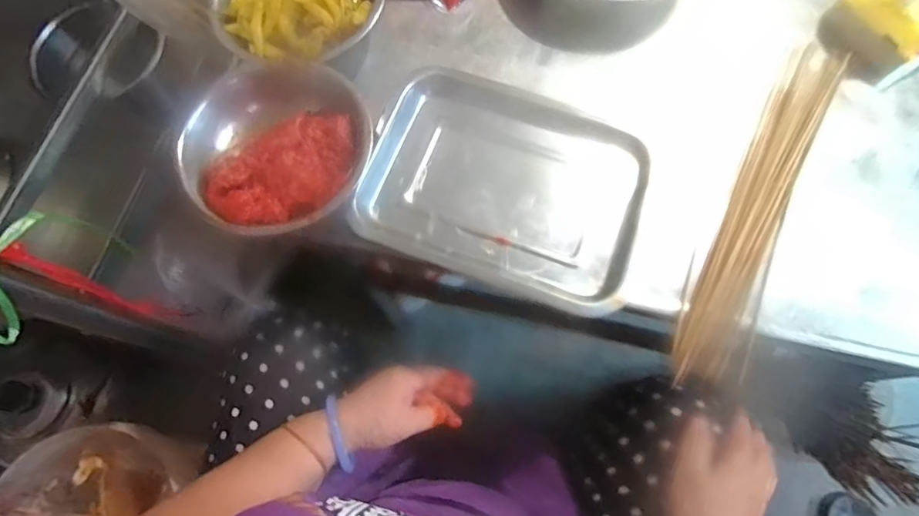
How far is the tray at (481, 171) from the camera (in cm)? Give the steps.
Edges: (377, 140), (635, 233)
Physical size ~ 24.5 cm
Size in pixels = sqrt((635 - 377)**2 + (233 - 140)**2) = 274 px
Focal length ~ 510 px
Depth = focal length * physical size / size in pixels = 510 * 24.5 / 274 = 45.6 cm
